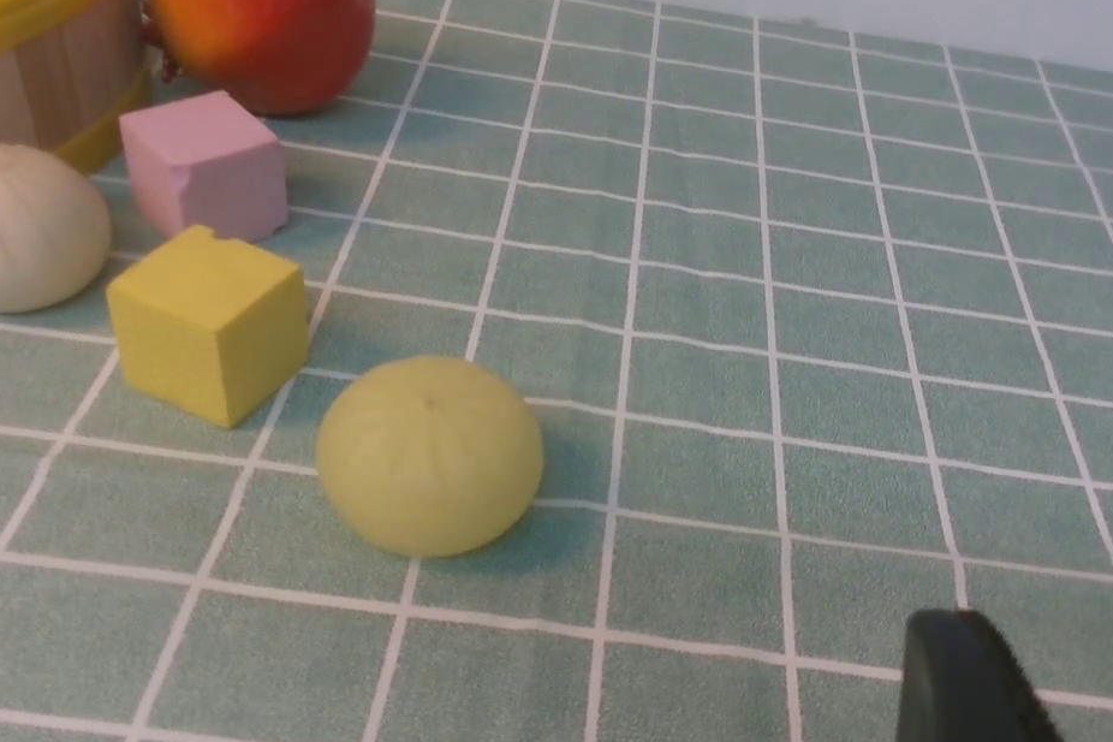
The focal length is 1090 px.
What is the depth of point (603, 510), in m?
0.30
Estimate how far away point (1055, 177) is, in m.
0.47
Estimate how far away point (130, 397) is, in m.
0.30
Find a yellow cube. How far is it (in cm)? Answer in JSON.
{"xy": [208, 301], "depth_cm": 28.2}
